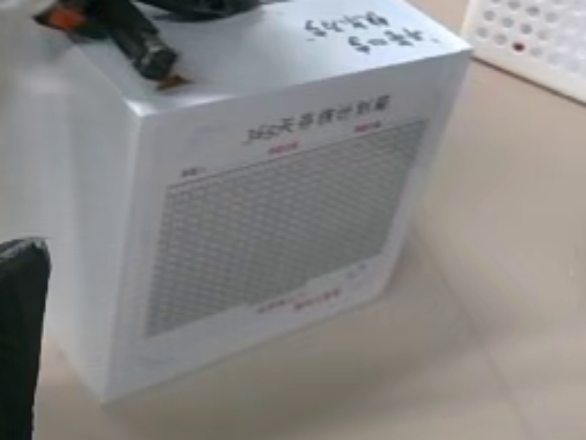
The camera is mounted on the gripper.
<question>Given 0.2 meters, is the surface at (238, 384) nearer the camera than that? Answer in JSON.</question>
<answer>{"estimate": false}</answer>
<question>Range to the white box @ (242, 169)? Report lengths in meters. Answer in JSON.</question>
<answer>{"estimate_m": 0.326}</answer>
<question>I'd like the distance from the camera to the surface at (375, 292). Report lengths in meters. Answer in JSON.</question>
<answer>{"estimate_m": 0.449}</answer>
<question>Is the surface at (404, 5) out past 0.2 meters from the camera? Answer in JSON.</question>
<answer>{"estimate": true}</answer>
